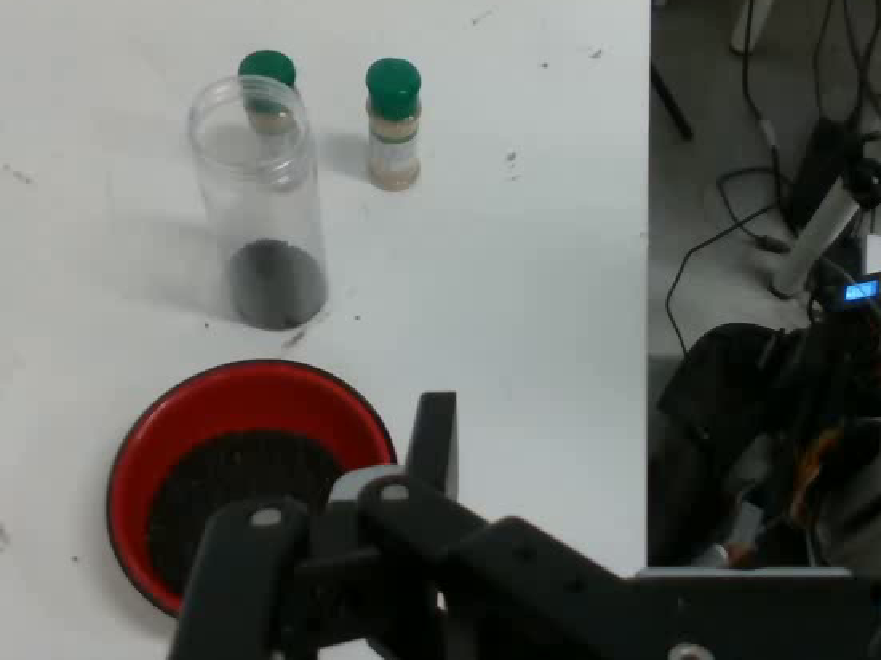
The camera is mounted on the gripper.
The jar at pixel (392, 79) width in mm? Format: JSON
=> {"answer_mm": 32}
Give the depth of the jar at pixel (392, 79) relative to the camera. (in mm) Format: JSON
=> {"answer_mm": 630}
